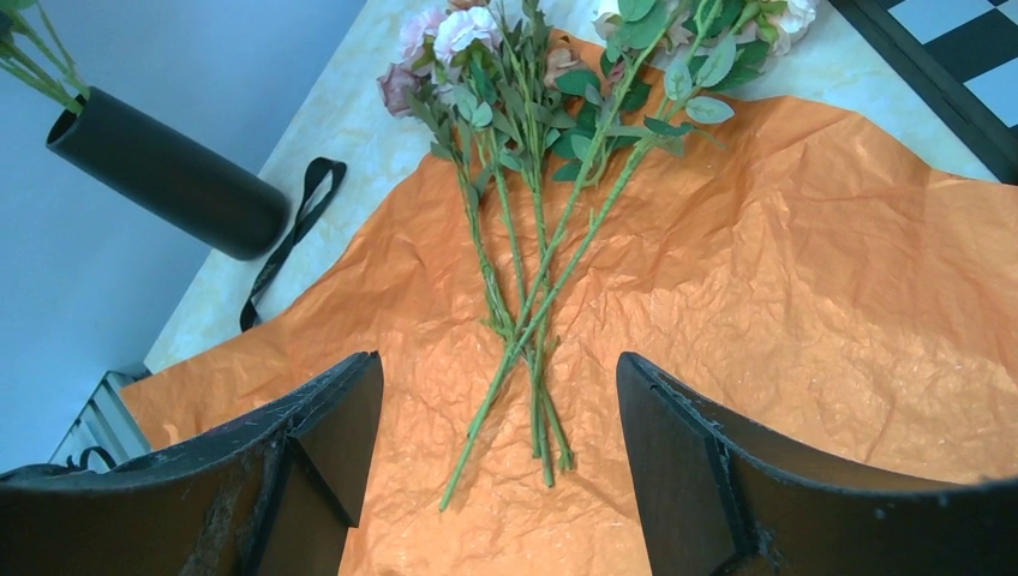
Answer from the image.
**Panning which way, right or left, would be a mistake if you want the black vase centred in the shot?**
right

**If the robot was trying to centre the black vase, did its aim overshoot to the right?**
yes

